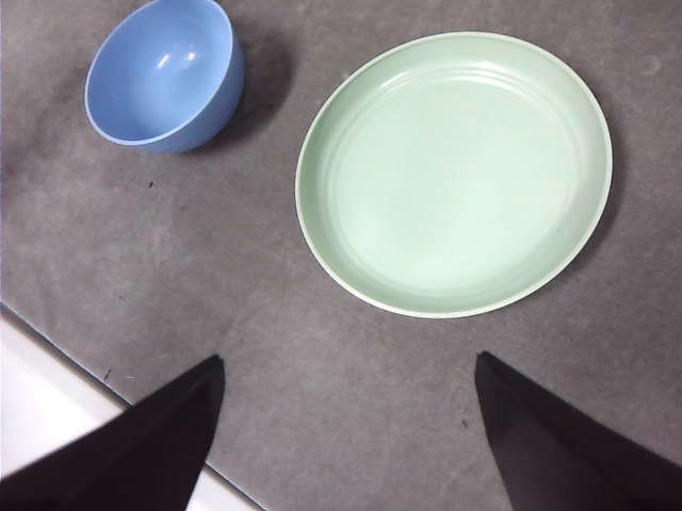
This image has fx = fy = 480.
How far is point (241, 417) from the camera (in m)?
0.33
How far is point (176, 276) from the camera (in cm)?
37.7
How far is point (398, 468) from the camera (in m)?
0.29
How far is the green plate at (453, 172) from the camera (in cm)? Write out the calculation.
Real span ≈ 19.9 cm
Edges: (296, 174), (610, 174)
Span in pixels = 610 - 296 = 314 px
Distance from the camera = focal length × real span / span in pixels = 480 × 19.9 / 314 = 30.4 cm
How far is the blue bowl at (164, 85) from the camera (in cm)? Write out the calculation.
Real span ≈ 13.1 cm
Edges: (87, 76), (243, 76)
Span in pixels = 243 - 87 = 156 px
Distance from the camera = focal length × real span / span in pixels = 480 × 13.1 / 156 = 40.3 cm
